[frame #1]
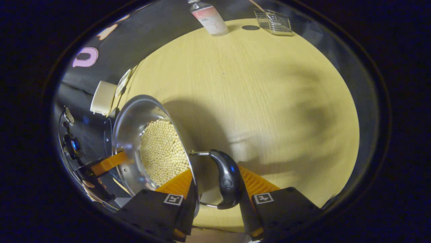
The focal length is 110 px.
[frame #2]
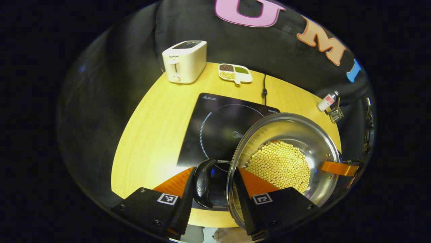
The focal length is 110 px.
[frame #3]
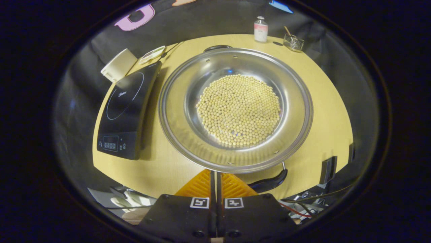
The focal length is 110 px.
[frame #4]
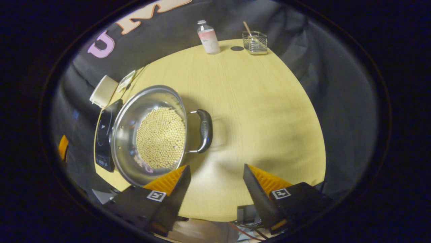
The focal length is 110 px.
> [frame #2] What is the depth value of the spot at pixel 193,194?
About 10 centimeters from the camera.
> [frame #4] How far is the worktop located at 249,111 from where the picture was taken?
Its depth is about 24 centimeters.
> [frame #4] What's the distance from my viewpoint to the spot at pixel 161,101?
Somewhere near 28 centimeters.
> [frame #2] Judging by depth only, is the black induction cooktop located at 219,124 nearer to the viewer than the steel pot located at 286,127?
No.
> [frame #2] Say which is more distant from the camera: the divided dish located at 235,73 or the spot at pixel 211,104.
Probably the divided dish located at 235,73.
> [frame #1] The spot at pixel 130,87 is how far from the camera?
I'd say 35 centimeters.
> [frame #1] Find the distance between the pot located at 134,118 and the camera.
It's roughly 21 centimeters from the lens.
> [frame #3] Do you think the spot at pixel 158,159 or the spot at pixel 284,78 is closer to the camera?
The spot at pixel 284,78 is closest.
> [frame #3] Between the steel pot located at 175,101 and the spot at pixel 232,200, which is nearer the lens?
The spot at pixel 232,200, by the look of it.
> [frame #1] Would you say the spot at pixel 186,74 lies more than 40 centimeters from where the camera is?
No.
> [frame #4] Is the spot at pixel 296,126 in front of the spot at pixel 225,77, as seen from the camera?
Yes.
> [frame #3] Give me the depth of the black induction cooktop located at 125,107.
Around 22 centimeters.
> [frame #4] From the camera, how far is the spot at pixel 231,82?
I'd say 28 centimeters.
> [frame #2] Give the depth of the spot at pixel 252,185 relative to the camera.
Estimated at 9 centimeters.
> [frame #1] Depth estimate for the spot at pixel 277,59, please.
15 centimeters.
